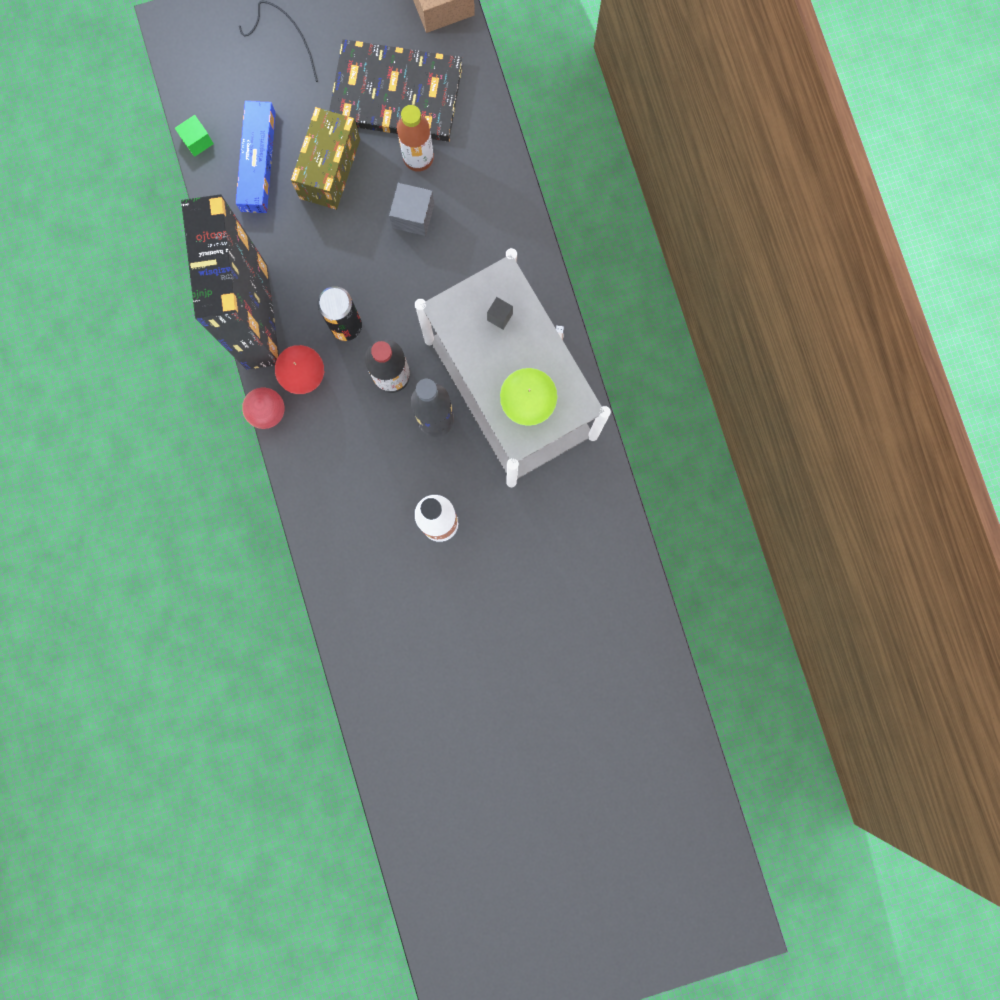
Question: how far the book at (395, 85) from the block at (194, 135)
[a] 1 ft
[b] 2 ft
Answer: [a] 1 ft

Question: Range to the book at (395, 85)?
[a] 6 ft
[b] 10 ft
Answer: [a] 6 ft

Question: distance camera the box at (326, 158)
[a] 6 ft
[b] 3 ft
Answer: [a] 6 ft

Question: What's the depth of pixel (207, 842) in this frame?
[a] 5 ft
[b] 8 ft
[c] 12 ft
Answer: [b] 8 ft

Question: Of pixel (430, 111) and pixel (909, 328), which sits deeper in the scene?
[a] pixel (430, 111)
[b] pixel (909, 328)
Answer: [a] pixel (430, 111)

